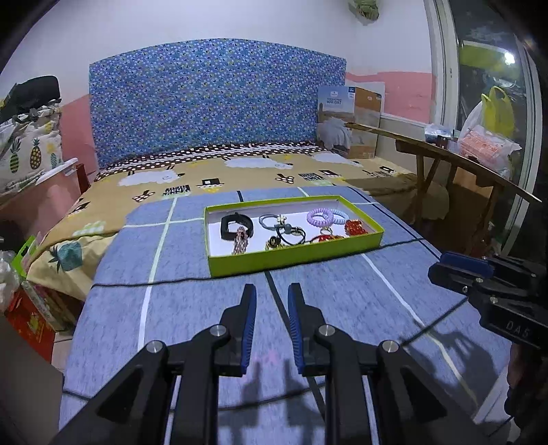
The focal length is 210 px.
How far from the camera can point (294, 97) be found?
132.9 centimetres

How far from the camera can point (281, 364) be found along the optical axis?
0.166 meters

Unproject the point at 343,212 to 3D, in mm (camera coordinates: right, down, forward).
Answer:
(149, -46, 415)

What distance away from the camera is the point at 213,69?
1.039 meters

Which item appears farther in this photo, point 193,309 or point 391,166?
point 391,166

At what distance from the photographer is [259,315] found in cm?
21.5

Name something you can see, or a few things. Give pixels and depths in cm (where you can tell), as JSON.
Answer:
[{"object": "yellow sheep-print bed", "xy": [240, 171], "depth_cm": 91.1}, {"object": "beaded chain", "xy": [240, 241]}, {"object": "thin black cable", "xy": [137, 284]}, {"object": "green-rimmed white tray", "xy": [295, 262], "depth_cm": 28.3}]

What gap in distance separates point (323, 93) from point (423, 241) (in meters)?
1.421

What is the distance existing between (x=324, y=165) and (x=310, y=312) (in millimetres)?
1095

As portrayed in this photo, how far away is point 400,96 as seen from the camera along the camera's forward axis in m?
1.056

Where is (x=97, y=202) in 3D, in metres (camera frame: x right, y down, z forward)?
(-0.680, -0.129, 0.612)

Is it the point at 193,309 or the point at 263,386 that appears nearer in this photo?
the point at 263,386

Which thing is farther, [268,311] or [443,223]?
[443,223]

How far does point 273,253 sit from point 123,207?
1.918ft

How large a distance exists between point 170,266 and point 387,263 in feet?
1.065

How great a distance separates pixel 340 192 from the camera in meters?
0.527

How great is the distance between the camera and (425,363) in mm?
145

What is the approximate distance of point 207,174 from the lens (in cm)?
87.4
